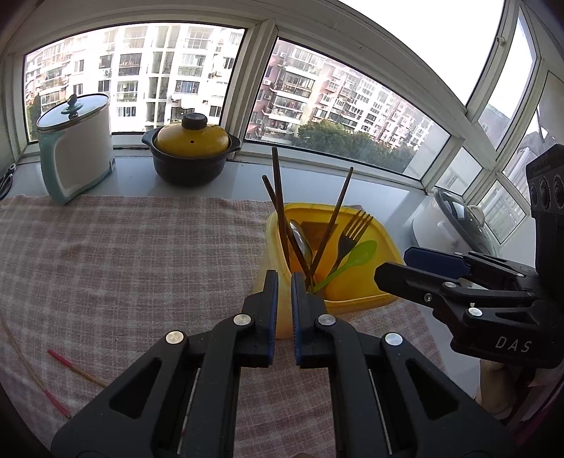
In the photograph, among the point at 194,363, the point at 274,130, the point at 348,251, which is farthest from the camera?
the point at 274,130

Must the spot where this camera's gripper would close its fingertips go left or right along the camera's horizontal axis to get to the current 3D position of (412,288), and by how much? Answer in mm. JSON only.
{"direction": "right", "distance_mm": 72}

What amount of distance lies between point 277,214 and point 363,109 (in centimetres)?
54.3

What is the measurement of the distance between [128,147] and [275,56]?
0.407 meters

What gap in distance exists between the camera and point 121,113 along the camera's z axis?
1.207 ft

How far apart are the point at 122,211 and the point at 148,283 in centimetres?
14.6

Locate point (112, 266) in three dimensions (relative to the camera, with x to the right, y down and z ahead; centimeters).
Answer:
(-23.7, 6.1, 22.8)

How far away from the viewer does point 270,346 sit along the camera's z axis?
70 mm

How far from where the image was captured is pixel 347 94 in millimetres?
505

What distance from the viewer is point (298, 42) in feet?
1.152

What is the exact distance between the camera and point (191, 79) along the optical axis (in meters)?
0.379

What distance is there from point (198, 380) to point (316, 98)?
595 mm

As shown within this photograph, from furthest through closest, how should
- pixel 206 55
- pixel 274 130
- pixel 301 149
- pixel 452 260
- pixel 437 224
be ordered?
pixel 301 149, pixel 274 130, pixel 437 224, pixel 206 55, pixel 452 260

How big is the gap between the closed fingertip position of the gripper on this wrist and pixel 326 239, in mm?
118

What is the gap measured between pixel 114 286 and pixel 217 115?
43.3cm

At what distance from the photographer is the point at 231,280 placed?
28.8cm

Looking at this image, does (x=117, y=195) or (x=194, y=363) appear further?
(x=117, y=195)

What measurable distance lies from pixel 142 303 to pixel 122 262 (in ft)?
0.229

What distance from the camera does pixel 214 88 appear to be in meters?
0.414

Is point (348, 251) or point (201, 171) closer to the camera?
point (348, 251)

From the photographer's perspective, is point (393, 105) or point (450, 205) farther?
point (393, 105)

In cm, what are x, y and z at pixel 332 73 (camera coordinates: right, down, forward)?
(12.5, -37.9, 44.7)

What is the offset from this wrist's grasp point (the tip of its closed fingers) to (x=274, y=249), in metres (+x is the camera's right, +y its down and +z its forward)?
(-0.006, -0.013, 0.043)

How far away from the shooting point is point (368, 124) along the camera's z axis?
59.8 cm

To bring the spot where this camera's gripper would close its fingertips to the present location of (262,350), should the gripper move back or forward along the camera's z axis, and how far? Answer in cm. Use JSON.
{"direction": "back", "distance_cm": 6.3}

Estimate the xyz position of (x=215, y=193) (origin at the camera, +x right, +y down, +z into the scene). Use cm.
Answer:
(-13.0, -5.6, 40.4)

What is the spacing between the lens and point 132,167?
14.80 inches
